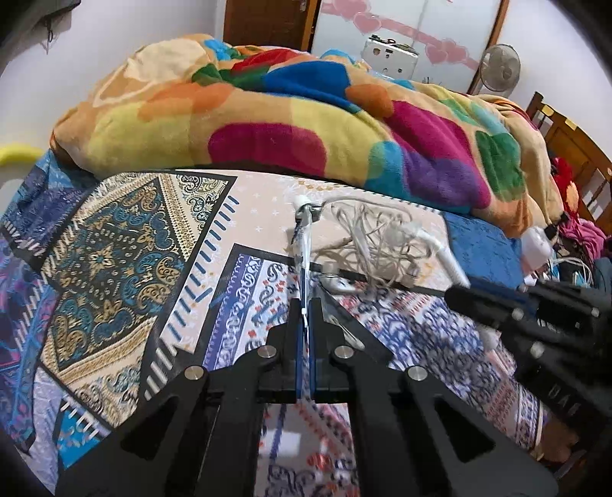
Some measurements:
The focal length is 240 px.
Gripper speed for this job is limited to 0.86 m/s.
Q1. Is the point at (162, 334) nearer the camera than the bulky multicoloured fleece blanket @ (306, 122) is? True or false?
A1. true

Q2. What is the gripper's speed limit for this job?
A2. The gripper's speed limit is 0.86 m/s.

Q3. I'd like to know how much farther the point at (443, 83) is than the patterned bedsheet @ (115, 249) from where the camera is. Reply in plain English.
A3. The point at (443, 83) is 125.3 cm farther back.

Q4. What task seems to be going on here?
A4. The gripper seems to be handling a white cable on a bed.

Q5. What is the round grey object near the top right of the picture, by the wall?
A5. An electric fan

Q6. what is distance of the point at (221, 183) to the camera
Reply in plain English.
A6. Close to 20.9 cm.

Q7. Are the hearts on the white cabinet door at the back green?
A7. No, they are pink.

